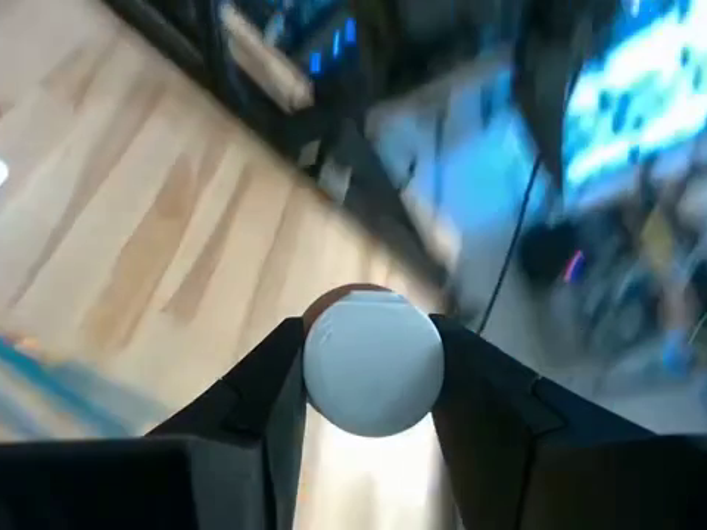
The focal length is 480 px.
Which is closer to the camera if you compare pixel (698, 234) and the small paint tube seen at (371, 362)?
Of the small paint tube seen at (371, 362) and pixel (698, 234), the one nearer the lens is the small paint tube seen at (371, 362).
What's the depth to pixel (529, 327)?
In camera coordinates, pixel (529, 327) has a depth of 330 centimetres.
Check whether pixel (632, 463) lies at a greater depth than pixel (687, 274).
Nope
Can you tell me which is farther away, pixel (377, 451) or pixel (396, 337)?
As for pixel (377, 451) and pixel (396, 337), the farther away is pixel (377, 451).
